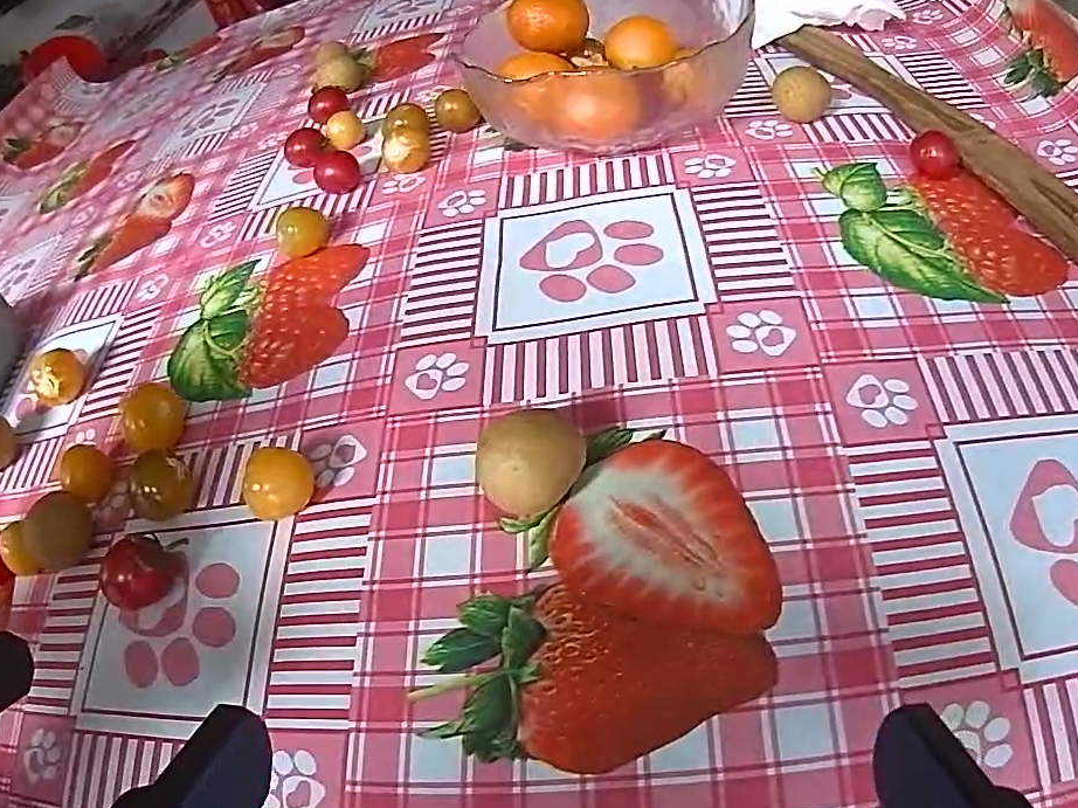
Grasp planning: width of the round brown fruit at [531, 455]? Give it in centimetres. Roughly 2.6 cm.
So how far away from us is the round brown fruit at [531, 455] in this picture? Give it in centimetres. Close to 17.1 cm.
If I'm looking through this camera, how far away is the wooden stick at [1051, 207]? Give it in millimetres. The depth is 200 mm.
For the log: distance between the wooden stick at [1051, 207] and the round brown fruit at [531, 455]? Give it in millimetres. Roughly 208 mm in a straight line.
